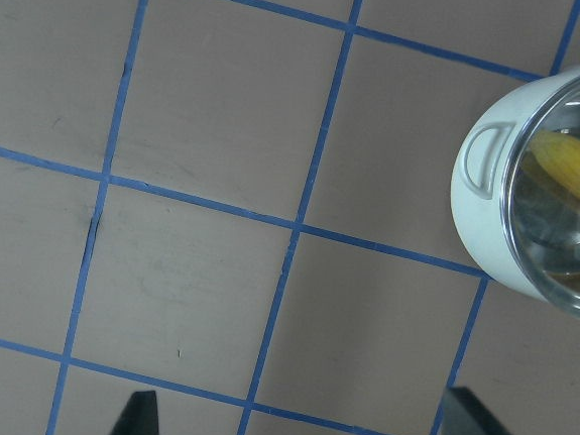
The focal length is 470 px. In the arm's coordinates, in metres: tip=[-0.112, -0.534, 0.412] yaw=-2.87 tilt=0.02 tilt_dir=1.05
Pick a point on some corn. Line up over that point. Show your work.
Corn: pixel (556, 149)
Where the gripper would land: (275, 238)
Offset right in the picture ≈ 0.284 m
Offset up in the picture ≈ 0.098 m
Picture right, in the arm's axes = (cos(yaw), sin(yaw)) = (cos(-2.87), sin(-2.87)) = (-0.963, -0.268)
Picture up, in the arm's axes = (-sin(yaw), cos(yaw)) = (0.268, -0.963)
Move = offset right × picture right + offset up × picture up = 0.284 × (-0.963, -0.268) + 0.098 × (0.268, -0.963) = (-0.247, -0.170) m
Goal = tip + move = (-0.112, -0.534) + (-0.247, -0.170) = (-0.359, -0.704) m
Length of the move = √((-0.247)² + (-0.170)²) = 0.300 m
Lined up before moving (within 0.02 m)? 0.300 ≥ 0.02, so no
